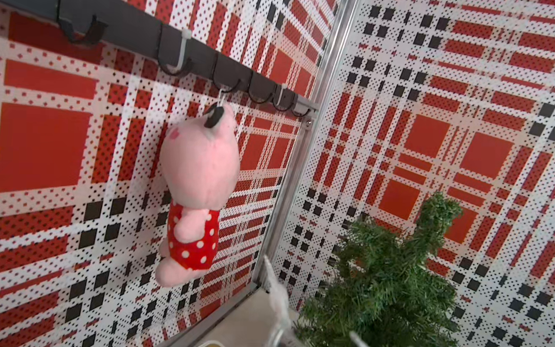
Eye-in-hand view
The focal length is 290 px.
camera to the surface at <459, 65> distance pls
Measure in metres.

Somewhere near 0.623 m.

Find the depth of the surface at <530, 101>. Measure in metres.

It's about 0.580 m away.

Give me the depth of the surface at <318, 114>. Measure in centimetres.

That's 72.8 cm.

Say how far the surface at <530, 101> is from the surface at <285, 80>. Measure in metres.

Estimated: 0.463 m.

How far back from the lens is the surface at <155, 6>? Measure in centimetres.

About 28.2 cm from the camera.

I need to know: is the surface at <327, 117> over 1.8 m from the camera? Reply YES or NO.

NO

